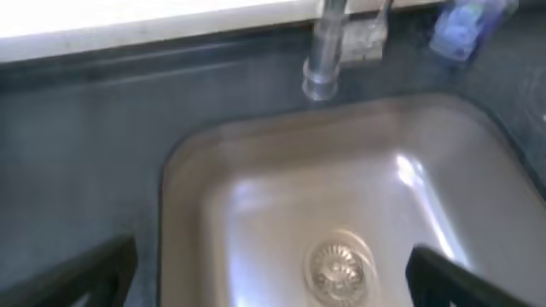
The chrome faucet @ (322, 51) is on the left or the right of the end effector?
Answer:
My answer: right.
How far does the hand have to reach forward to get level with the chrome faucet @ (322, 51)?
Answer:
0.282 meters forward.
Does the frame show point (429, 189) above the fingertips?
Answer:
Yes.
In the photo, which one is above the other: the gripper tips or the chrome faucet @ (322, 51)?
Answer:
In the photo, the chrome faucet @ (322, 51) is above the gripper tips.
